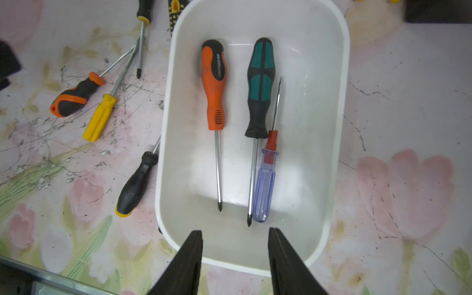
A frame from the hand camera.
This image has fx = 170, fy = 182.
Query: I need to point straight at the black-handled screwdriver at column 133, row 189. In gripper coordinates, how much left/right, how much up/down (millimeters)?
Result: 132 mm to the left, then 58 mm down
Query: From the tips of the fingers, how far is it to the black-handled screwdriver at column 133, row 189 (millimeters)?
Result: 178 mm
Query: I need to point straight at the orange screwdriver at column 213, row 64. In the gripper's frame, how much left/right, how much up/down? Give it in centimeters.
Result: 2.4 cm to the left, then 8.0 cm up
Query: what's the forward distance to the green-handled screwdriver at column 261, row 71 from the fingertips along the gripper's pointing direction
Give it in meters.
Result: 0.134 m
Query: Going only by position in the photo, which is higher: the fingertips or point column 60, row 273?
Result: the fingertips
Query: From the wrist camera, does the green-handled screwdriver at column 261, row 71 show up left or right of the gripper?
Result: right
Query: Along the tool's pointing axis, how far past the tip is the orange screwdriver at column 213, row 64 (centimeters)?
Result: 14.8 cm
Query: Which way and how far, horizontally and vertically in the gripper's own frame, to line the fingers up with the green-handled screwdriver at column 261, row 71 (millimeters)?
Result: 29 mm to the right, then 74 mm up
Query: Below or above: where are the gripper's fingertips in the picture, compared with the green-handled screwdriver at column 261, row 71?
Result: below
